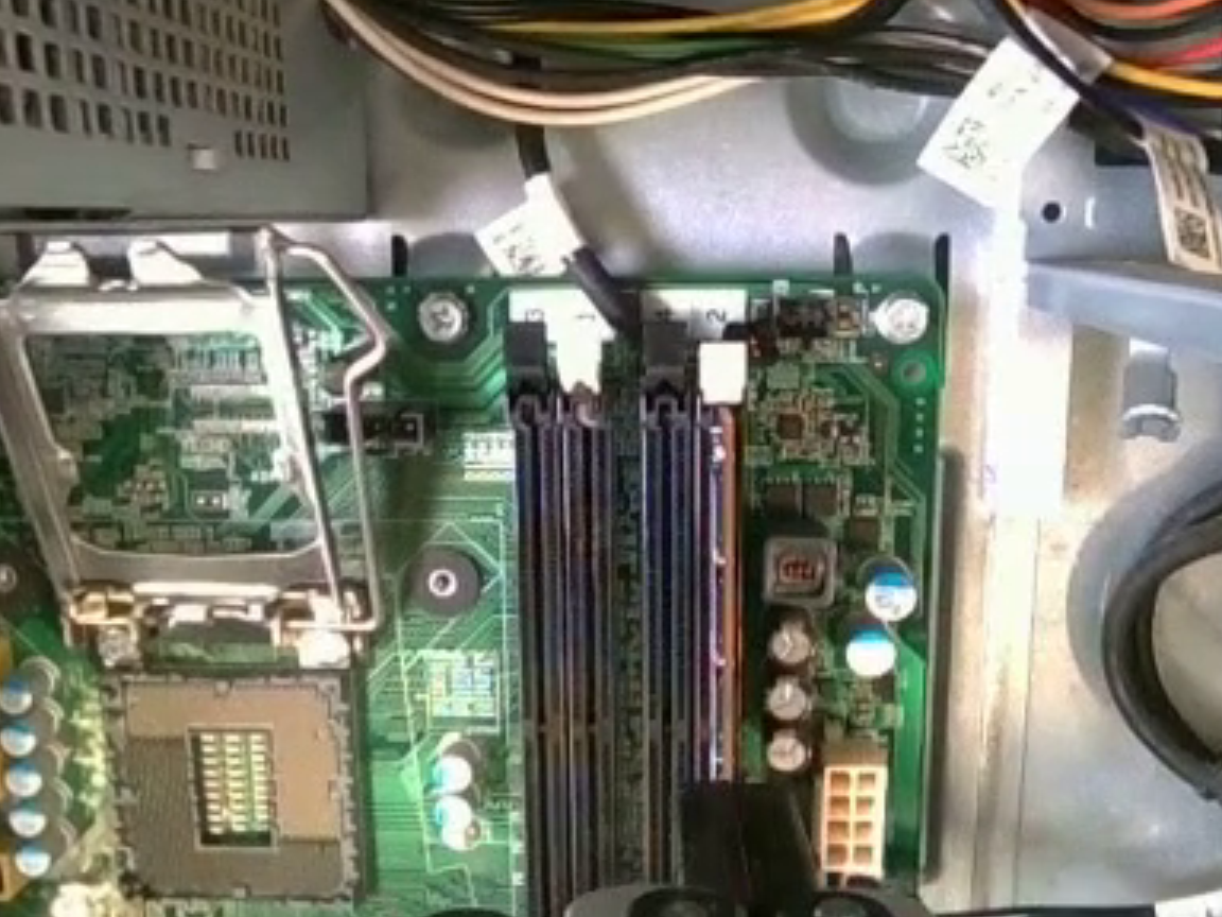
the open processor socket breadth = 3.9 cm
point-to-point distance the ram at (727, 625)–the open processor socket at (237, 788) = 9.1 cm
